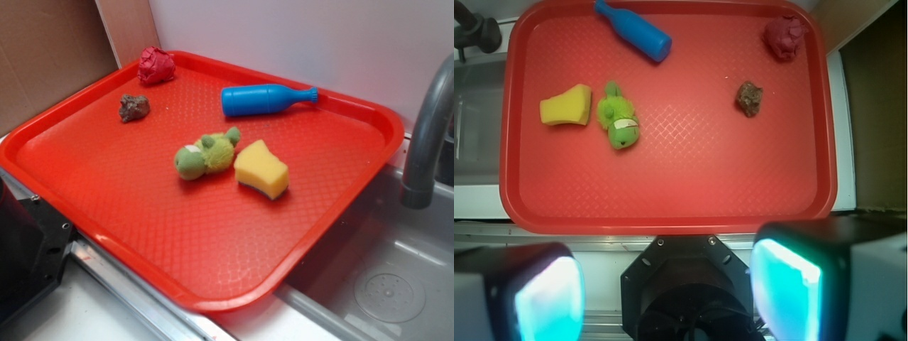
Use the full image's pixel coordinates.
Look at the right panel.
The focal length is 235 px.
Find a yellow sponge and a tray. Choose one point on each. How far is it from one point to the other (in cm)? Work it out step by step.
Yellow sponge: pixel (565, 105), depth ≈ 27.8 cm
Tray: pixel (701, 184), depth ≈ 29.1 cm
Offset in the image plane ≈ 19.2 cm
Depth offset = 29.1 - 27.8 = 1.3 cm
Total distance = √(offset in the image plane² + depth offset²) = √(19.2² + 1.3²) = 19.2 cm
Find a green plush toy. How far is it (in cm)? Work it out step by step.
Position in the image: (619, 117)
Opposite edges: (599, 124), (633, 107)
Span in pixels = √((633 - 599)² + (124 - 107)²) = 38 px
Physical span ≈ 4.3 cm
Distance = focal length × physical span / span in pixels = 235 × 4.3 / 38 = 26.6 cm
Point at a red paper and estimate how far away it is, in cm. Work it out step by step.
Position in the image: (783, 35)
Opposite edges: (773, 54), (793, 16)
Span in pixels = √((793 - 773)² + (54 - 16)²) = 43 px
Physical span ≈ 4.9 cm
Distance = focal length × physical span / span in pixels = 235 × 4.9 / 43 = 26.8 cm
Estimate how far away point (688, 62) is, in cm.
29.9
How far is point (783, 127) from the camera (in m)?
0.296
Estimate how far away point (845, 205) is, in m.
0.297
